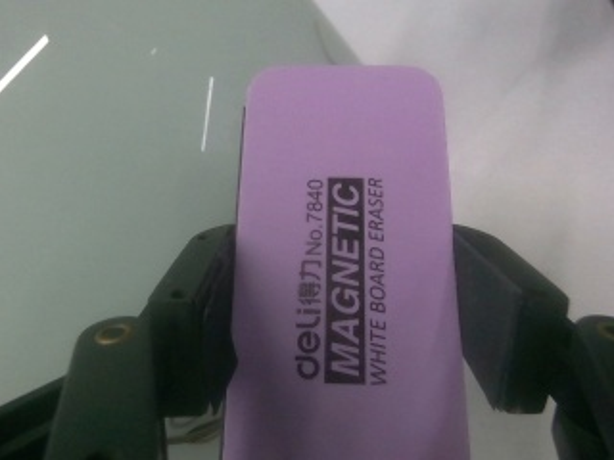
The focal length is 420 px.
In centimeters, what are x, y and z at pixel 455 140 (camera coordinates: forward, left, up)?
(25.0, -8.9, 5.3)

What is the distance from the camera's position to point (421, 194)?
0.087 metres

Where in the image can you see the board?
[68, 192]

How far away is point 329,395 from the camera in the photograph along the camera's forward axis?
0.077m

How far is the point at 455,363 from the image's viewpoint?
0.082 m

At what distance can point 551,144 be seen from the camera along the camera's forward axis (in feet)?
0.738

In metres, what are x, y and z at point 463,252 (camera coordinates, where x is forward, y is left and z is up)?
(0.081, -0.030, -0.004)

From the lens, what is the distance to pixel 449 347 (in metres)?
0.081

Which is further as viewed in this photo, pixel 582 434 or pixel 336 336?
pixel 336 336

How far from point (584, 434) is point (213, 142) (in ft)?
1.069

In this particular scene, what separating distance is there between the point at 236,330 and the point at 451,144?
0.686ft

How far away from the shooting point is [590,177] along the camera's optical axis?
0.677ft

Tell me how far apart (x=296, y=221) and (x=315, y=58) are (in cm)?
31.1

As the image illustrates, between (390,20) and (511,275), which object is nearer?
(511,275)

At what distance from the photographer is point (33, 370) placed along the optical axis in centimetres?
27.6

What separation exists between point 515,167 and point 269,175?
0.183 m

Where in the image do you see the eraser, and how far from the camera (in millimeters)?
[344, 269], 82 millimeters

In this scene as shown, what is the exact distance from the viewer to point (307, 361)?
7.8cm

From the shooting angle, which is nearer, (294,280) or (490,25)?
(294,280)
